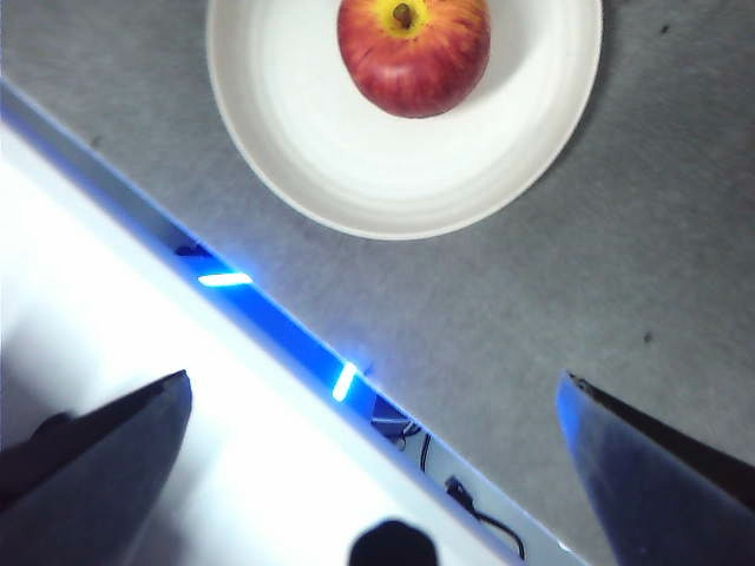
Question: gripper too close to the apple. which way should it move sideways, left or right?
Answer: left

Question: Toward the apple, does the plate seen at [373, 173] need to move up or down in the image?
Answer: up

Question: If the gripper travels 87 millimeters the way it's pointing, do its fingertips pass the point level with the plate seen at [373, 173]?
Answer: no

